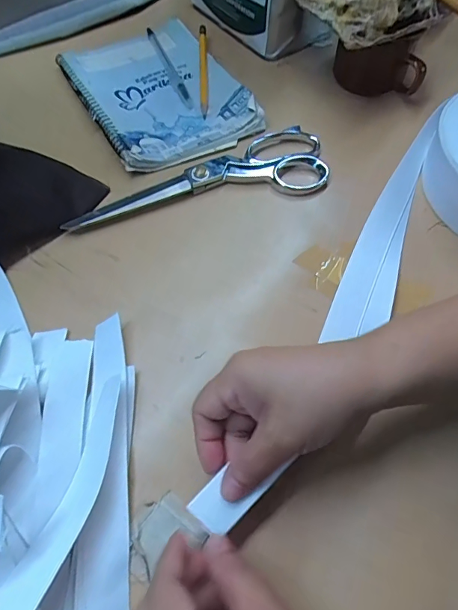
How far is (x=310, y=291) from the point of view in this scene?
34.6 centimetres

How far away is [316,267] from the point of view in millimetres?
354

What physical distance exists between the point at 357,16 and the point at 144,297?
12.53 inches

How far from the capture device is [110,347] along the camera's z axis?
0.31 metres

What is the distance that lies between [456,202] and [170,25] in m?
0.37

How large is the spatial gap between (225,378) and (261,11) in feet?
1.35

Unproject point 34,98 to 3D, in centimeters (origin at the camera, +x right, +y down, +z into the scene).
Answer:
(-19.9, -21.2, 44.6)

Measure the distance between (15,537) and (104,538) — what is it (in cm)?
4.8

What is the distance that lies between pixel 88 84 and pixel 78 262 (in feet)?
0.69

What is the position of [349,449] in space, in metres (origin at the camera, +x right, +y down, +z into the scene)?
(0.078, 0.093, 0.280)

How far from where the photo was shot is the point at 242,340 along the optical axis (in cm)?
32.6

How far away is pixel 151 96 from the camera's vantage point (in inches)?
17.75

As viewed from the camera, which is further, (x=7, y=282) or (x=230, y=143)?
(x=230, y=143)

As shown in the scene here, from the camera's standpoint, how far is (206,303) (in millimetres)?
338

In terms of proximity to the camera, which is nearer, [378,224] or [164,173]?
[378,224]

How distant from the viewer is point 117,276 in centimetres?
34.7

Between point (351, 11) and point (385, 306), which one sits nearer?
point (385, 306)

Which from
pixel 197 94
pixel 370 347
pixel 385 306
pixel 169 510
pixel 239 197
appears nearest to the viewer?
pixel 370 347

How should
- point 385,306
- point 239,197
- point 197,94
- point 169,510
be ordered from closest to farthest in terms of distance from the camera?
point 169,510, point 385,306, point 239,197, point 197,94

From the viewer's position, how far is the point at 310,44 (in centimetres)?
50.5

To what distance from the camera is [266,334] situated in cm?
33.0

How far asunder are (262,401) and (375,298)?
0.15 m

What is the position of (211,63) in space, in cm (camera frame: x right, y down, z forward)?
(-1.9, -25.7, 46.1)
